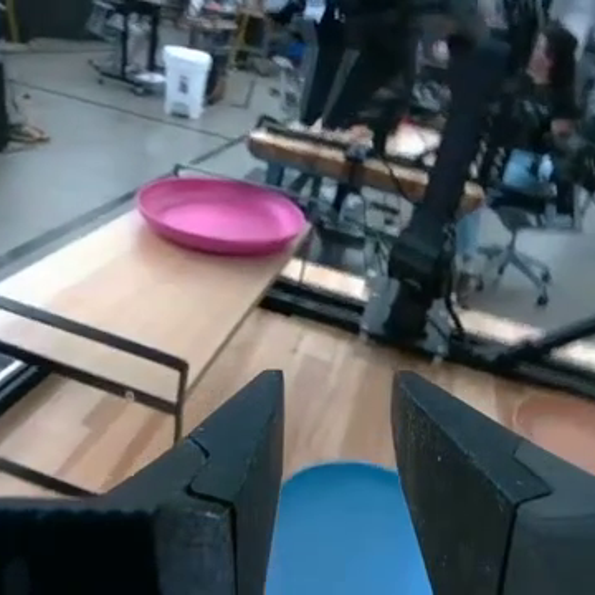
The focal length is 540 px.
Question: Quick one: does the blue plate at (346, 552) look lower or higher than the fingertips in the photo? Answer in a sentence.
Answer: In the photo, the blue plate at (346, 552) appears lower than the fingertips.

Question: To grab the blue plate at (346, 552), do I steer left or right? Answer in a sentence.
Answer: Relative to the gripper, the blue plate at (346, 552) is on the right.

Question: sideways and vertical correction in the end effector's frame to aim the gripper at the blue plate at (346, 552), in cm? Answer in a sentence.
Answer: To line the gripper up with the blue plate at (346, 552) in its own frame, it should move 3.1 cm to the right and 29.4 cm down.

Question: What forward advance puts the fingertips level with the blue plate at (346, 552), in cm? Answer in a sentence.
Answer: To be level with the blue plate at (346, 552), the gripper must still advance 25.1 cm.

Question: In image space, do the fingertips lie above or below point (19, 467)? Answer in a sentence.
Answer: The fingertips appear above point (19, 467) in the frame.

